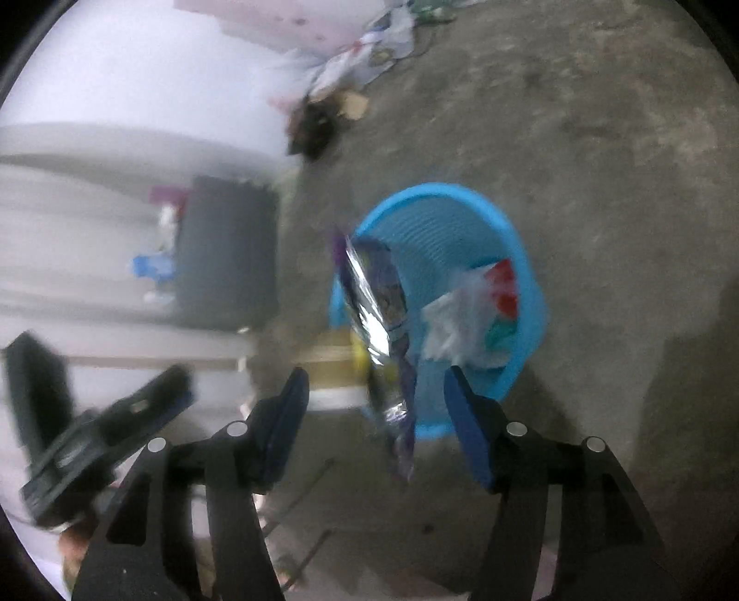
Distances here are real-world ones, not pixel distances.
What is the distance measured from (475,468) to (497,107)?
619 mm

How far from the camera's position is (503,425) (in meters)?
0.07

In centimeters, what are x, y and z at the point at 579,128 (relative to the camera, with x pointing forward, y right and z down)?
(32.1, 33.9, -29.9)

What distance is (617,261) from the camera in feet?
0.96

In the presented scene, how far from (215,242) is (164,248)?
206 millimetres

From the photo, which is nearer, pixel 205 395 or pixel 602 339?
pixel 602 339

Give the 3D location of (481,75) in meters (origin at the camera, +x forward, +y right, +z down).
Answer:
(0.460, 0.234, -0.526)

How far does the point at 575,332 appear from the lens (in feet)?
1.11

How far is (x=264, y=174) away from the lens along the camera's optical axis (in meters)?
1.04

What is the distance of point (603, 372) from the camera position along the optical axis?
0.983ft

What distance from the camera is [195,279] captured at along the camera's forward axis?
784 millimetres

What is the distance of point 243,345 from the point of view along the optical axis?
113.8 centimetres

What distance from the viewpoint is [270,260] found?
3.283ft

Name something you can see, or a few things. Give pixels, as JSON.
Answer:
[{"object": "purple foil snack bag", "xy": [379, 315]}]

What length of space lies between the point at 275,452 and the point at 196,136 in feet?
3.68

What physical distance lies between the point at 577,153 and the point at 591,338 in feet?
0.97

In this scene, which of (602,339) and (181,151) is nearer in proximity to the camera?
(602,339)
